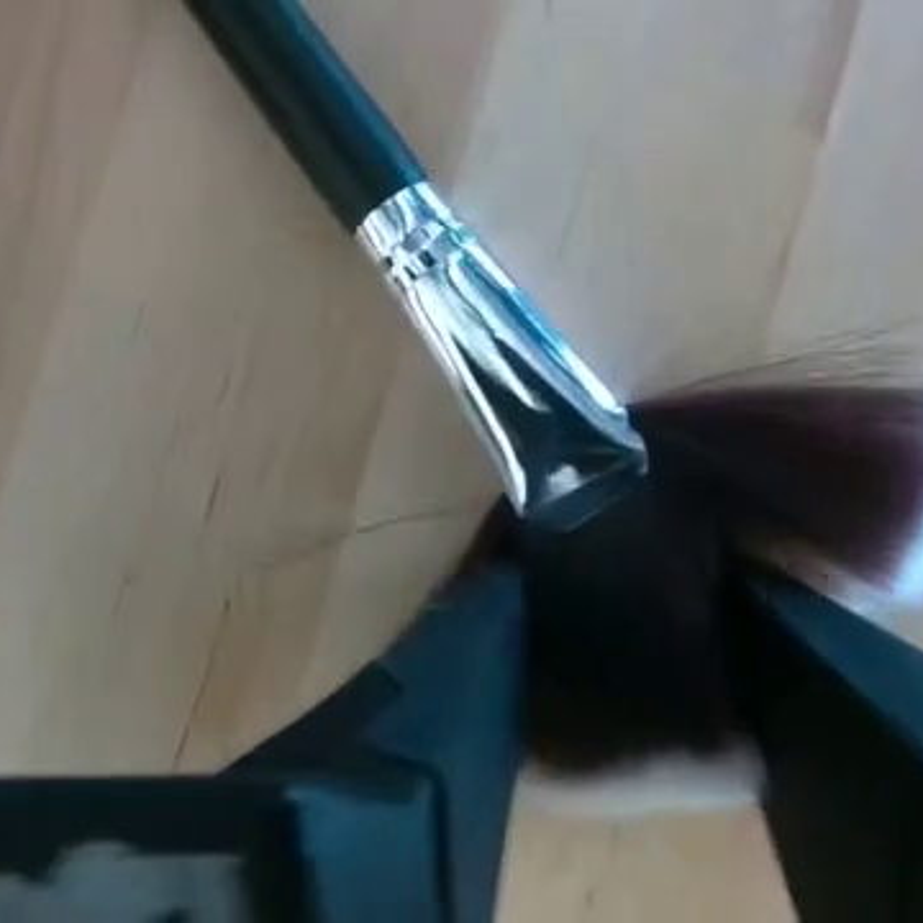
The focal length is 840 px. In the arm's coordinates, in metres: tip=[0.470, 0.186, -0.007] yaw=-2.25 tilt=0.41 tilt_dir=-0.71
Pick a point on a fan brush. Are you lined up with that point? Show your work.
Fan brush: at (514, 385)
Where the gripper would land: (637, 595)
Error right in the image: about -0.016 m
Error up in the image: about 0.026 m
Image right, in the arm's axes = (cos(yaw), sin(yaw)) = (cos(-2.25), sin(-2.25)) = (-0.628, -0.778)
Image up, in the arm's axes = (-sin(yaw), cos(yaw)) = (0.778, -0.628)
Move = error right * image right + error up * image up = -0.016 * (-0.628, -0.778) + 0.026 * (0.778, -0.628) = (0.030, -0.004) m
Target = tip + move = (0.470, 0.186) + (0.030, -0.004) = (0.500, 0.182) m
Distance to move = sqrt(0.030^2 + (-0.004)^2) = 0.030 m
Lined up (within 0.02 m)? 0.030 >= 0.02, so no
